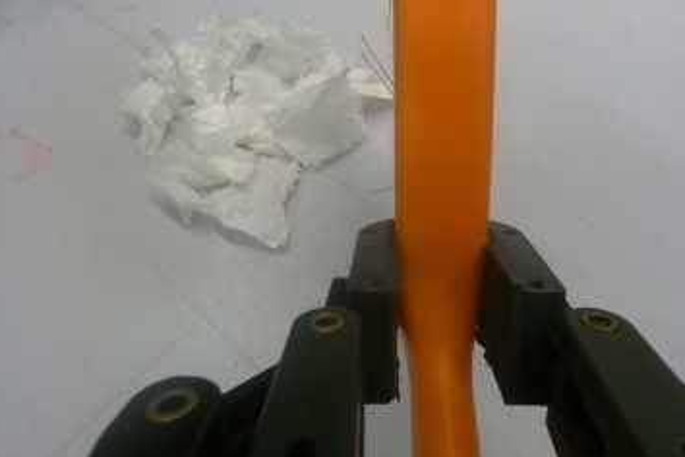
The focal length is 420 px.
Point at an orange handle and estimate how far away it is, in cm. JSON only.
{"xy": [444, 28], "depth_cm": 8.4}
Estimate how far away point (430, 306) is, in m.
0.09
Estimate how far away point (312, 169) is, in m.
0.23
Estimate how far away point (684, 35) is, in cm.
27.3
